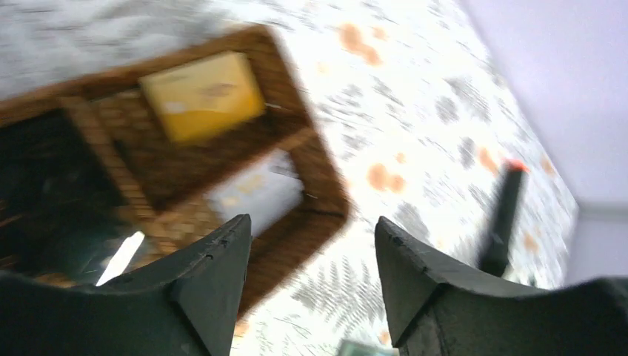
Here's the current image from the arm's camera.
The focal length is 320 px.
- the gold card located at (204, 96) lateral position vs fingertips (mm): left 93
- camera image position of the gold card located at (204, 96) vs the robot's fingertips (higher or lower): higher
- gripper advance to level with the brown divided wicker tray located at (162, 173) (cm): 10
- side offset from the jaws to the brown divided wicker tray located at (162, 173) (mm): left 130
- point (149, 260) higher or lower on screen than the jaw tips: lower
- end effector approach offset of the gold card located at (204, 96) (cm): 15
